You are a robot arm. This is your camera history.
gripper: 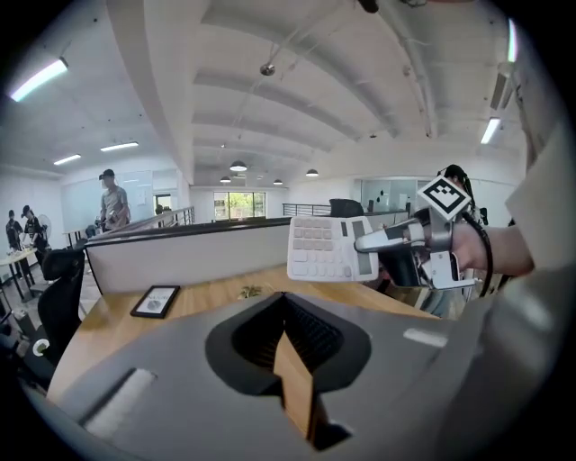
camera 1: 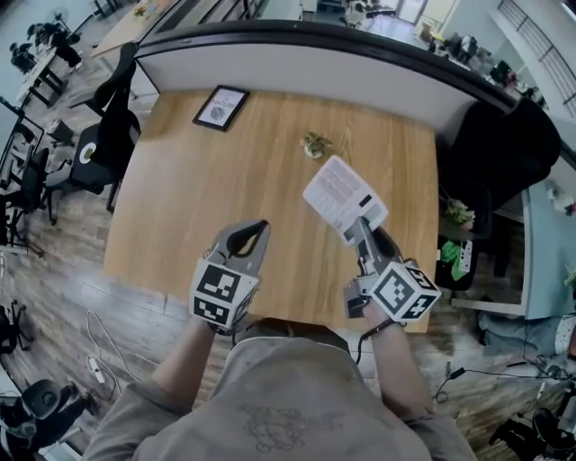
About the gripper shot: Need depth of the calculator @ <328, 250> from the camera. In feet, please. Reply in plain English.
Roughly 0.7 feet.

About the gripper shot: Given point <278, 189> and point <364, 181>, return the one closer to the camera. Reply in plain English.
Point <364, 181> is the nearer one.

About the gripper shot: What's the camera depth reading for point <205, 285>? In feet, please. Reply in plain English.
Point <205, 285> sits about 1.9 feet away.

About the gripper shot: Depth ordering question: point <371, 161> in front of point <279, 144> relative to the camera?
Yes.

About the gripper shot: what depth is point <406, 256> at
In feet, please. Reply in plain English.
It's roughly 0.5 feet from the lens.

